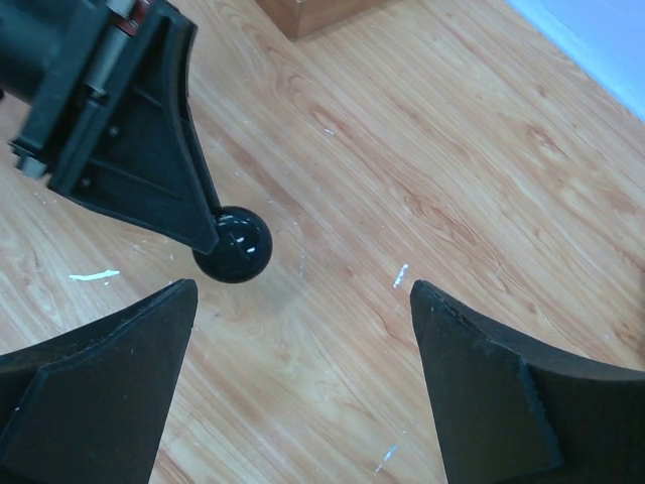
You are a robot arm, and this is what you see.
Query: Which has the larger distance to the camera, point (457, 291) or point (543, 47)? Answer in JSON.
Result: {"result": "point (543, 47)"}
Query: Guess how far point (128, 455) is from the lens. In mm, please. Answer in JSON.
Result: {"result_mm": 98}
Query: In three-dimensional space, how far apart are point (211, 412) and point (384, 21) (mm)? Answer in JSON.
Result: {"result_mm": 449}
